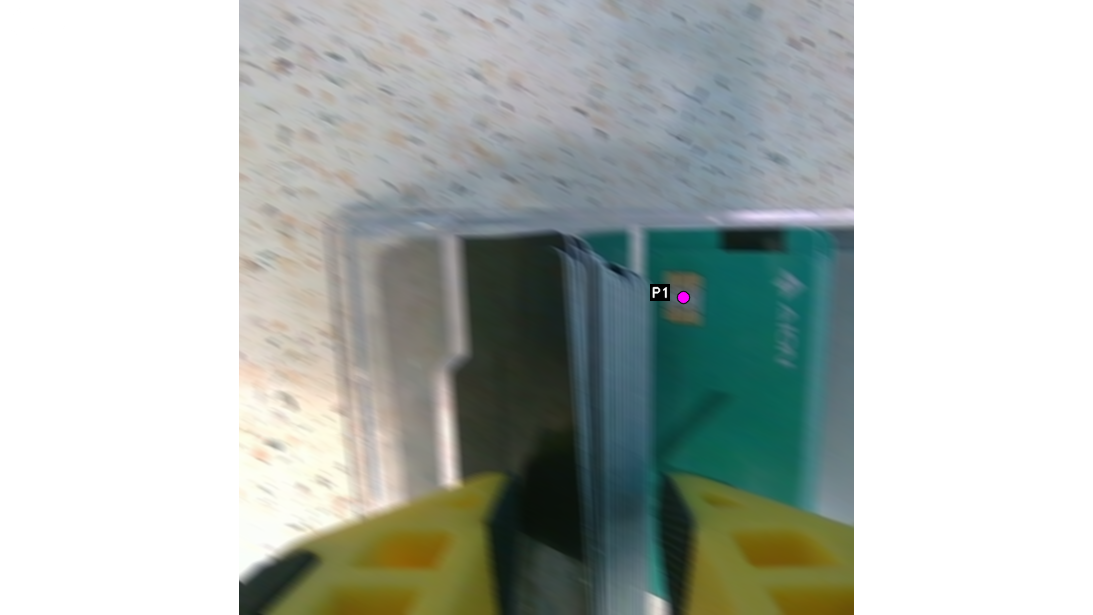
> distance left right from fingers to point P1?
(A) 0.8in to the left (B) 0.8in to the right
B
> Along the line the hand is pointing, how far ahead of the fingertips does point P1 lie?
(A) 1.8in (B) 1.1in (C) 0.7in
B
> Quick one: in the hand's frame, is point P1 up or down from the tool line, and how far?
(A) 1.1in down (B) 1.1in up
B
